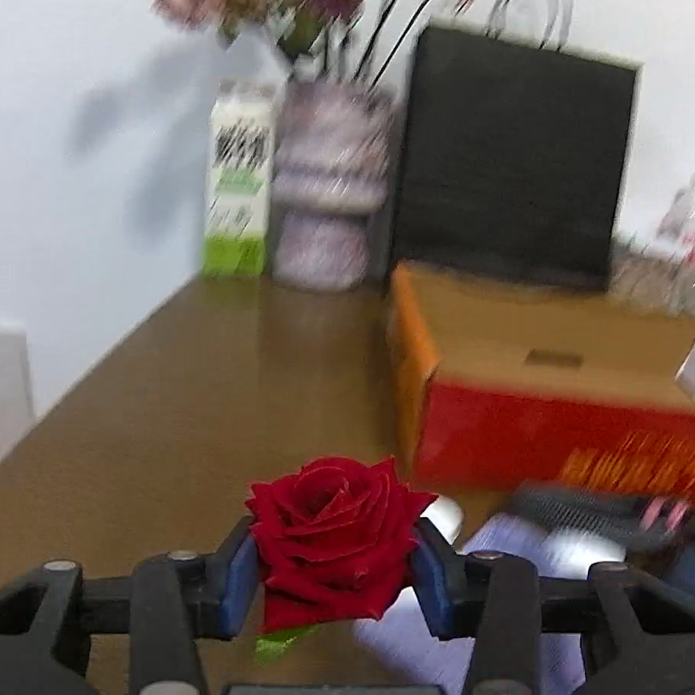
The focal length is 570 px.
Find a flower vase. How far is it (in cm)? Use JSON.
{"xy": [331, 158], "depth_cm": 58.3}
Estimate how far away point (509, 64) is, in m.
0.54
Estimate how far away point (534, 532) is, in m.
0.25
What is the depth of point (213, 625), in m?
0.10
